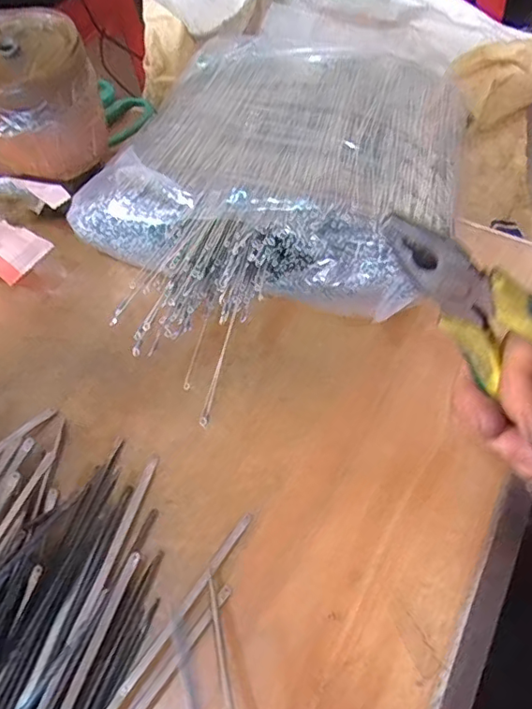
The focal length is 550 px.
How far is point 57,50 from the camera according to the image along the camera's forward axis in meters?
0.34

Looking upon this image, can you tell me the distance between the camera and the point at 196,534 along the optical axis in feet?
0.92

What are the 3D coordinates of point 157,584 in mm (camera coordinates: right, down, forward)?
(-52, 112, 267)

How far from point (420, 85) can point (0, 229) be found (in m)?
0.29

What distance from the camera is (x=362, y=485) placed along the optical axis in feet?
0.98

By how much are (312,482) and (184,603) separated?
0.290ft

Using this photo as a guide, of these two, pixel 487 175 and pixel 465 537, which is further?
pixel 487 175

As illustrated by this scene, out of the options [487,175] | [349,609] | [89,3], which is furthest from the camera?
[89,3]

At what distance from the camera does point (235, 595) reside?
0.869 feet

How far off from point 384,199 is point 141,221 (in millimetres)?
139

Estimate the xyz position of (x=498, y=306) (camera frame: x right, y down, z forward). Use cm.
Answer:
(9.0, -1.9, 21.2)

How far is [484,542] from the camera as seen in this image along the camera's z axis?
0.27 m

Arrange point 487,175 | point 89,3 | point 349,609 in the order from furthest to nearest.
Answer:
point 89,3, point 487,175, point 349,609

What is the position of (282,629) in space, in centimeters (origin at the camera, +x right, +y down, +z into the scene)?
(0.8, 12.8, 25.6)

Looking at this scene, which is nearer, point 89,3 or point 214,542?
point 214,542

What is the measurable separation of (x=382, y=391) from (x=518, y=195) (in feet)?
0.75

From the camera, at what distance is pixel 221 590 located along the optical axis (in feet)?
0.87

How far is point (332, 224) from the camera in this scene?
0.30m

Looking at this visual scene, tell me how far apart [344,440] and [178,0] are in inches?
16.21

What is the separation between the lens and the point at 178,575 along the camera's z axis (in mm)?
270

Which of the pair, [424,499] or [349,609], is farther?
[424,499]

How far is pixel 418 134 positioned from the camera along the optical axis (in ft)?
1.12

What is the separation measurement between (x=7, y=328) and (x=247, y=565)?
0.705ft
